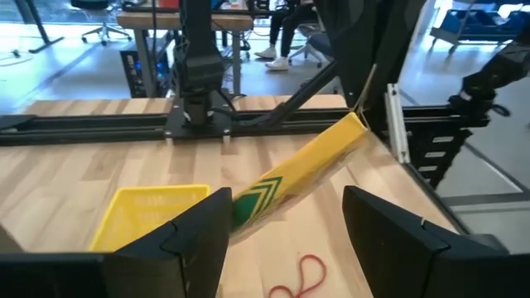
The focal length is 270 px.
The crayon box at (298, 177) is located 0.9 centimeters from the end effector's fingertips.
